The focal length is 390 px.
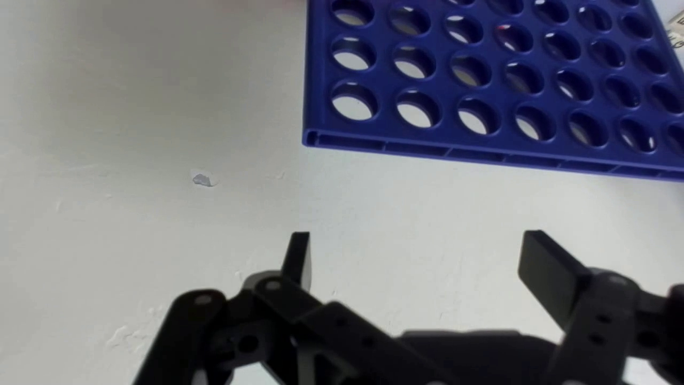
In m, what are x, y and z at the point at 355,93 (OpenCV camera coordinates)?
(0.005, -0.050, 0.194)

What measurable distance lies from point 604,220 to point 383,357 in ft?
2.154

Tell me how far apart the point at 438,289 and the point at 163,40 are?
325 millimetres

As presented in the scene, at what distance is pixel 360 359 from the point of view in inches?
3.14

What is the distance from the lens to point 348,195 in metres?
0.358

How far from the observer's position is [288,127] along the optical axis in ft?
1.112

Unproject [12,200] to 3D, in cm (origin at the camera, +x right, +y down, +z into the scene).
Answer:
(-18.9, 0.3, 22.3)

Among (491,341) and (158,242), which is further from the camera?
(158,242)

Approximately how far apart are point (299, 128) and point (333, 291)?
0.143 metres

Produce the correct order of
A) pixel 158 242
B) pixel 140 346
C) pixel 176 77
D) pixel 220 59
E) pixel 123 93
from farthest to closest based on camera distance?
pixel 220 59 > pixel 176 77 > pixel 123 93 > pixel 158 242 > pixel 140 346

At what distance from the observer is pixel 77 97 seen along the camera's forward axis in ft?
0.850

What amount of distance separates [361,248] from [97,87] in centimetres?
23.5

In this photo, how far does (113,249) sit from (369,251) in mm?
201

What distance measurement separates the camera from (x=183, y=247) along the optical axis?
26.1 centimetres

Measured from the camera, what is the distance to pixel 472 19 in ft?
0.731

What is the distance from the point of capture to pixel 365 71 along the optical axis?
0.639ft

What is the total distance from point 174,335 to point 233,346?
0.90 inches

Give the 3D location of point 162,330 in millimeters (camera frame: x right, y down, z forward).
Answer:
(-44, 33, 94)

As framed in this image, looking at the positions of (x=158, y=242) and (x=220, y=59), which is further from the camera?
(x=220, y=59)

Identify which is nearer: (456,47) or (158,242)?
(456,47)

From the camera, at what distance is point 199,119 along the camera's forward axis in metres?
0.298

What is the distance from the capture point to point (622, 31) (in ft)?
0.781

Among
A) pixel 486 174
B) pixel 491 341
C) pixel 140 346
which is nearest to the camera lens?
pixel 491 341
